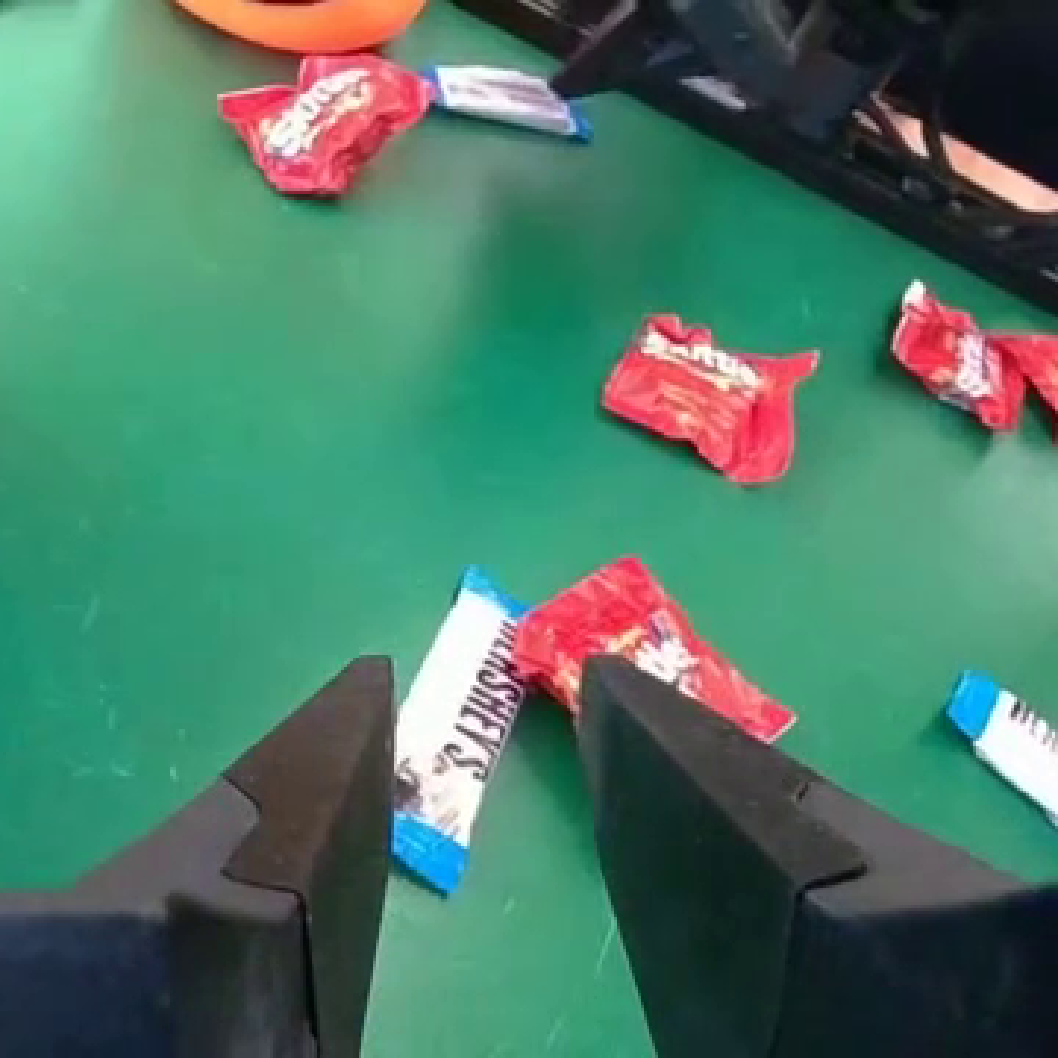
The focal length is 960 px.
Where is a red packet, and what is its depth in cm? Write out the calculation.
Location: (709, 395)
Opposite edges: (614, 374), (795, 423)
Size in the image = √((795 − 614)² + (423 − 374)²) = 188 px
Physical size ≈ 7.3 cm
Depth = focal length × physical size ÷ size in the image = 960 × 7.3 ÷ 188 = 37.3 cm
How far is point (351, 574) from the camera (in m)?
0.287
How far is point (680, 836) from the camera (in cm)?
7.8
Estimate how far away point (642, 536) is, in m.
0.332
